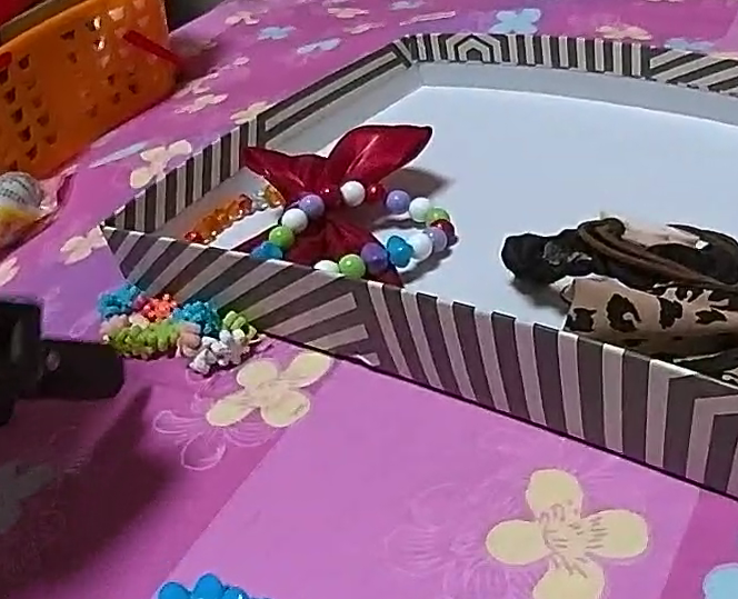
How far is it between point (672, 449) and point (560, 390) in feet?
0.10

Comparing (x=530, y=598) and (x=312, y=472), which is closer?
(x=530, y=598)

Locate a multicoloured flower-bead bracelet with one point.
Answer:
(171, 329)

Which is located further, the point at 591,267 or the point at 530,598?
the point at 591,267

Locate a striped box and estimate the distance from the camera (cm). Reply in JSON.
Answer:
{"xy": [677, 412], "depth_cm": 13.8}

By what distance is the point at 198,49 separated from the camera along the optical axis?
2.233 feet

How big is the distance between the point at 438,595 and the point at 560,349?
63 mm

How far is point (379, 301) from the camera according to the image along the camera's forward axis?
18.5 centimetres

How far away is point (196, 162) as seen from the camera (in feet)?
1.02

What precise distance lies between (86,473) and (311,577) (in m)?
0.10

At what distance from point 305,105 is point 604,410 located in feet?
0.83

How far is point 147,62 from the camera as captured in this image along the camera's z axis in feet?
1.86

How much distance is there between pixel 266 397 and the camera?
0.22m

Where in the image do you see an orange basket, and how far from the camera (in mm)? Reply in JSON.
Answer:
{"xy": [32, 90], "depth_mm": 492}

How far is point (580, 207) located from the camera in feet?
0.86

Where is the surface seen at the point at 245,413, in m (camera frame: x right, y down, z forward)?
(-0.039, 0.035, 0.213)

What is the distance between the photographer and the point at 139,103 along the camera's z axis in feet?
1.91

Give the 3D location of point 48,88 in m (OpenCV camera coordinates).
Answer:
(-0.262, -0.188, 0.506)

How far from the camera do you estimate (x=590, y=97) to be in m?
0.35

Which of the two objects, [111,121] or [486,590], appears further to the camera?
[111,121]
